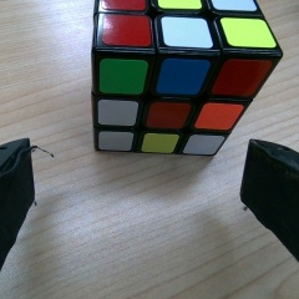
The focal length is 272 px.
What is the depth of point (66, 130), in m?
0.13
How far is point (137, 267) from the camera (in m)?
0.10
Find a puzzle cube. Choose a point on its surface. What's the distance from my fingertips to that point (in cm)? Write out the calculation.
Where the fingertips would meet: at (133, 167), depth ≈ 11.4 cm
Puzzle cube: at (181, 80), depth ≈ 7.8 cm
Ahead = object depth - fingertip depth = 7.8 - 11.4 = -3.6 cm
Right of the fingertips ≈ 1.1 cm
Down from the fingertips ≈ -2.7 cm
Distance = √(ahead² + right² + down²) = √((-3.6)² + 1.1² + (-2.7)²) = 4.6 cm
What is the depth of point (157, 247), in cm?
10.3
